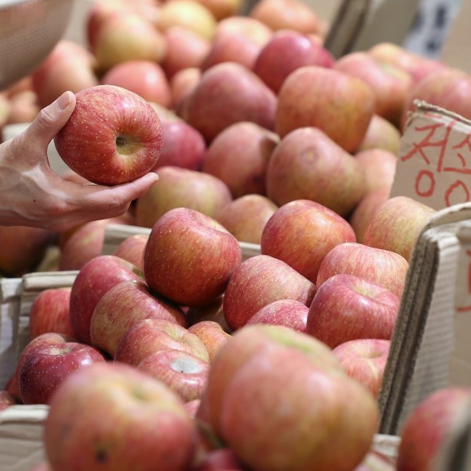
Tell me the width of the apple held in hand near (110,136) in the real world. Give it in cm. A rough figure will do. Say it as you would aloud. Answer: eight centimetres
